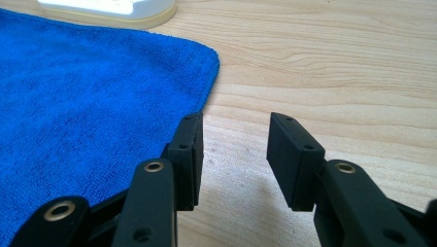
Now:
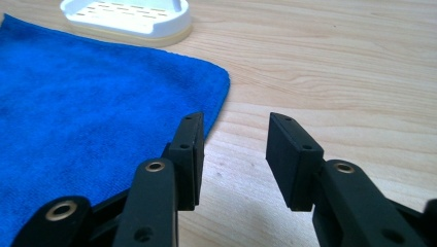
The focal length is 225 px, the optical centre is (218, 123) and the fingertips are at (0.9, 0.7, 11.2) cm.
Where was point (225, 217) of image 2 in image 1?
[219, 208]
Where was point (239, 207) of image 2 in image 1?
[234, 196]
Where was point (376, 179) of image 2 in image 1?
[381, 159]
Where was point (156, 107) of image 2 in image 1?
[139, 92]
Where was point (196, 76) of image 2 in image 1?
[182, 57]
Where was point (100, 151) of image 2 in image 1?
[78, 143]
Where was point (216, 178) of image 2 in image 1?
[208, 166]
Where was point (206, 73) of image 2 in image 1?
[193, 53]
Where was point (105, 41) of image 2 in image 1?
[81, 24]
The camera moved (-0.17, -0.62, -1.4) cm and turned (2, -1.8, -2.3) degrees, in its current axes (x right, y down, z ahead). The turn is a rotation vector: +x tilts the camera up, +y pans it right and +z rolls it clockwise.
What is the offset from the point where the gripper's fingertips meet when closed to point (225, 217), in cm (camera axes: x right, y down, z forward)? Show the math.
Same point in image 1: (219, 208)
Lens distortion: small
Corrected for the turn = (219, 208) rotated by (-2, 1.8, 2.3) degrees = (223, 217)
Parallax in x = 223 − 225 = -2 px, too small to triangulate
Depth by eye ≈ 12.7 cm
Right of the camera = (x − centre x) × depth ÷ focal length = (225 − 218) × 12.7 ÷ 225 = 0.4 cm
Down from the camera = (y − centre y) × depth ÷ focal length = (217 − 123) × 12.7 ÷ 225 = 5.3 cm
Offset = (right, down, depth) − fingertips = (0.4, 5.3, 12.7) − (0.9, 0.7, 11.2) = (-0.5, 4.6, 1.5) cm
Between the fingers? no
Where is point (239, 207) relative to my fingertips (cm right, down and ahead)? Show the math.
Same point in image 1: (234, 196)
Lens distortion: small
Corrected for the turn = (234, 196) rotated by (-2, 1.8, 2.3) degrees = (238, 206)
Parallax in x = 238 − 239 = -1 px, too small to triangulate
Depth by eye ≈ 13.0 cm
Right of the camera = (x − centre x) × depth ÷ focal length = (239 − 218) × 13.0 ÷ 225 = 1.2 cm
Down from the camera = (y − centre y) × depth ÷ focal length = (207 − 123) × 13.0 ÷ 225 = 4.9 cm
Offset = (right, down, depth) − fingertips = (1.2, 4.9, 13.0) − (0.9, 0.7, 11.2) = (0.3, 4.2, 1.8) cm
Between the fingers? no
